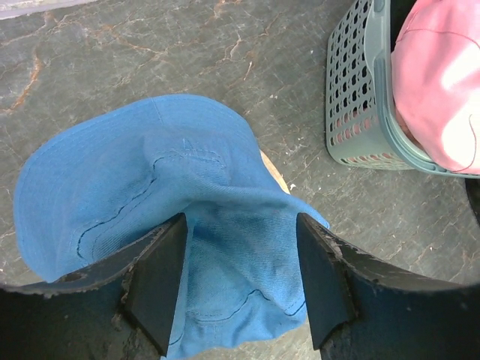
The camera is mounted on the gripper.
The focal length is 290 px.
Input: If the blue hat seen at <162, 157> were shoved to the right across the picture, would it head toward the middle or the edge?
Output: the middle
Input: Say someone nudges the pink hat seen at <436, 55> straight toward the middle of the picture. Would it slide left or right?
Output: left
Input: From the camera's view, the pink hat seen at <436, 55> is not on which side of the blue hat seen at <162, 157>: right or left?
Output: left
